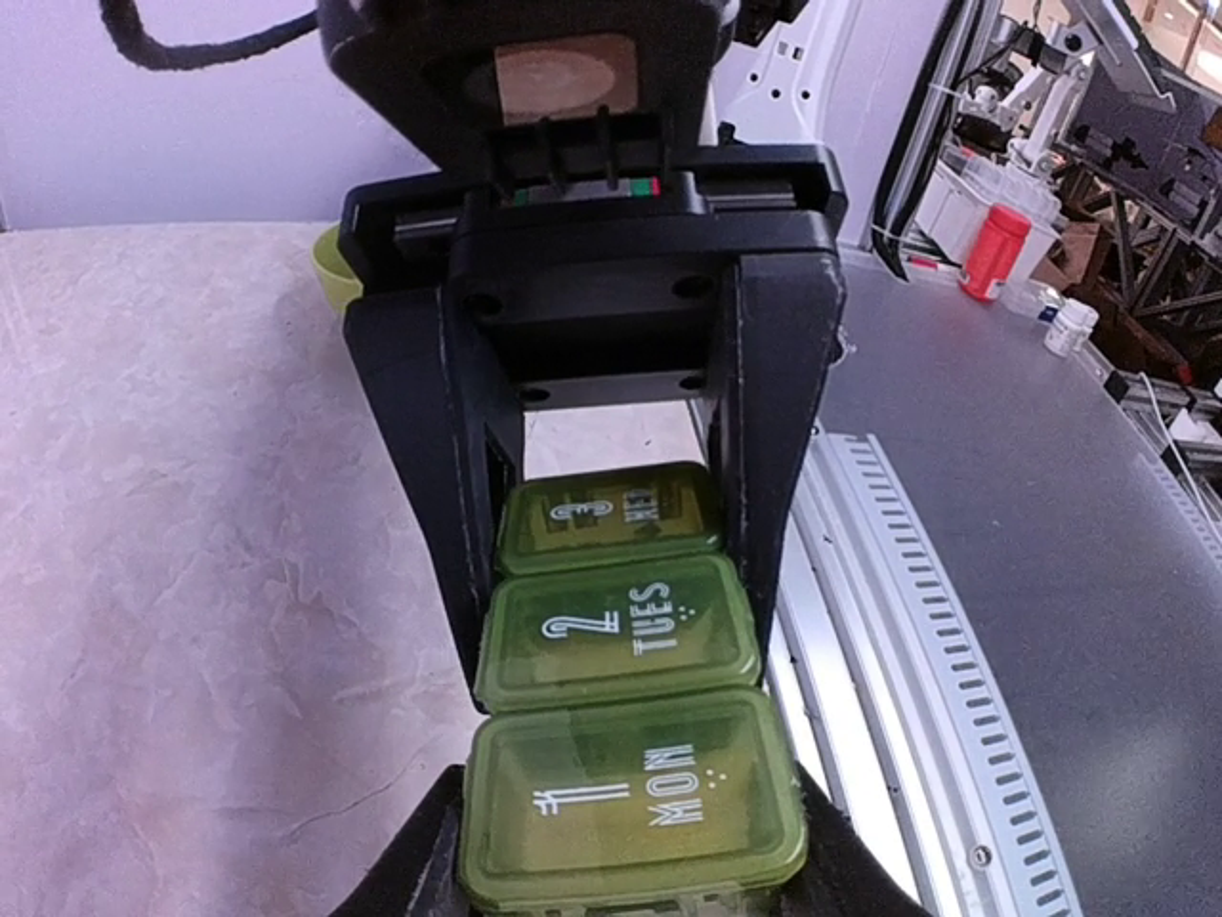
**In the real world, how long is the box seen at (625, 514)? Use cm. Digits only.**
3.8

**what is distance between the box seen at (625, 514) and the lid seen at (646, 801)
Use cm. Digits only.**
5.5

